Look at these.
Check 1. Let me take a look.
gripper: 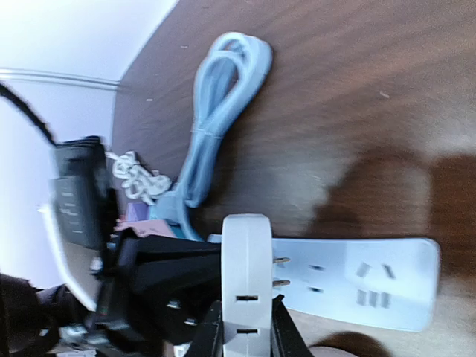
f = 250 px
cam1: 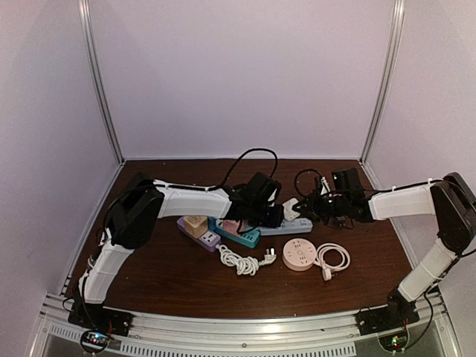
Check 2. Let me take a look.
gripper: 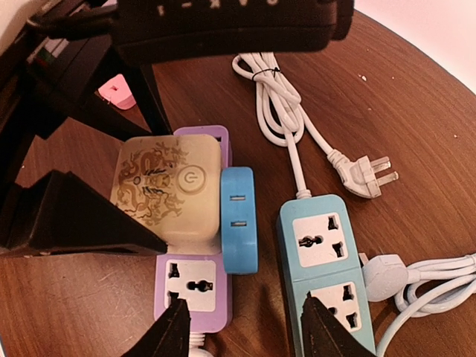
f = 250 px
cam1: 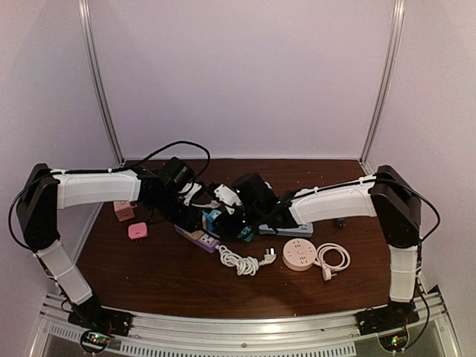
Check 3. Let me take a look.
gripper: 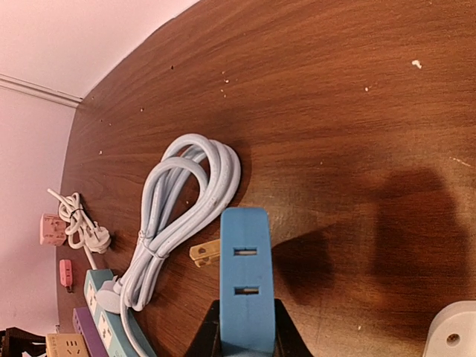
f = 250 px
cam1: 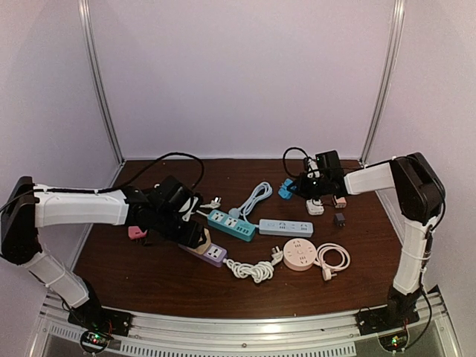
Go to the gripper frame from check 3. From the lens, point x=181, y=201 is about 20.0 centimetres away.
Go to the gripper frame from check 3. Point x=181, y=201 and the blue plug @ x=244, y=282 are 14.0 centimetres apart.
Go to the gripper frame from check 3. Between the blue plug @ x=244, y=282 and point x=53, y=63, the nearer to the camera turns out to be the blue plug @ x=244, y=282.
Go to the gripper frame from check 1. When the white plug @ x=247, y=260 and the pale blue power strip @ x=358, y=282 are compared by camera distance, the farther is the pale blue power strip.
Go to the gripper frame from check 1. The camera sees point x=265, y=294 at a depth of 7.3 centimetres.
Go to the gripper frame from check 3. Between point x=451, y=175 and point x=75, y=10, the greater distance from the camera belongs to point x=75, y=10.
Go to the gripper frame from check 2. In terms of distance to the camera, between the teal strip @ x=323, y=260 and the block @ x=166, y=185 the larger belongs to the teal strip.
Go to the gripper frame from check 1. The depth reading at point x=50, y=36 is 42.8 centimetres.
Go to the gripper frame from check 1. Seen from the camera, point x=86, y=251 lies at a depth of 12.5 centimetres.
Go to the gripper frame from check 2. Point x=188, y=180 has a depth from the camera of 11.7 centimetres.
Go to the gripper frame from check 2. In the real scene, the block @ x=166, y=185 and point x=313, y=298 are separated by 8.1 centimetres, point to point.
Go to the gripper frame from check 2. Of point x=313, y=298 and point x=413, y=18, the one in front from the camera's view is point x=313, y=298.
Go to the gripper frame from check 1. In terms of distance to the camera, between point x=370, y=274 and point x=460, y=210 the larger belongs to point x=370, y=274.
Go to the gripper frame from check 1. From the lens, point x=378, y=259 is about 12.7 centimetres away.
